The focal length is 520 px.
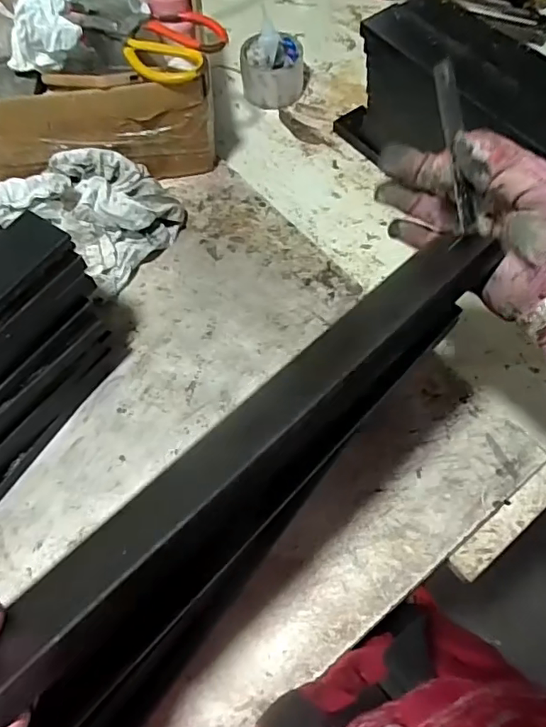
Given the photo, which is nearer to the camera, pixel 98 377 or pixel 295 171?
pixel 98 377

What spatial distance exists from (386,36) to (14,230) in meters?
0.425

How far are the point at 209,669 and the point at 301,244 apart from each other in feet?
1.397

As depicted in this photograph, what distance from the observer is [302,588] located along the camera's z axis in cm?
42.4

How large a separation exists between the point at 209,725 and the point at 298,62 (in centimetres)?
74.5

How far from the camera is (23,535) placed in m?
0.459

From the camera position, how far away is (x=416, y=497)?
45.3cm

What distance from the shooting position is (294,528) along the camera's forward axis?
438mm

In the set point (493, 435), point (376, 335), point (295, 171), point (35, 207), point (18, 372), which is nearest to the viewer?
point (376, 335)

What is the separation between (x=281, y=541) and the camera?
1.426ft

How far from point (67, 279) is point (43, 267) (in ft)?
0.068

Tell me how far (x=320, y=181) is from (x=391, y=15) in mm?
187

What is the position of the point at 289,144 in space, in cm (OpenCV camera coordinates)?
(2.2, -29.2, 69.3)

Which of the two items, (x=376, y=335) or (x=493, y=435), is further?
(x=493, y=435)

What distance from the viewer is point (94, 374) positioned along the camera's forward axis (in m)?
0.507

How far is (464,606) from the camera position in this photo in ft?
3.779

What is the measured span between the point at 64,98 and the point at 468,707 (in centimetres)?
60.9

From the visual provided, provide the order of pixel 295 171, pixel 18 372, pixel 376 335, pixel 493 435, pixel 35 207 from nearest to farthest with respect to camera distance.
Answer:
pixel 376 335, pixel 18 372, pixel 493 435, pixel 35 207, pixel 295 171

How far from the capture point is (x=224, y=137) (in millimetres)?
706

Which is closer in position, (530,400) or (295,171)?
(530,400)

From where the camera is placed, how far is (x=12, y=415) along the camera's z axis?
0.441 metres

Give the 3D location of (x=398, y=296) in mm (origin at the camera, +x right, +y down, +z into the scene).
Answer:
(68, -36, 283)

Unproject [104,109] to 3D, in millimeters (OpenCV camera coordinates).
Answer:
(-179, -270, 554)
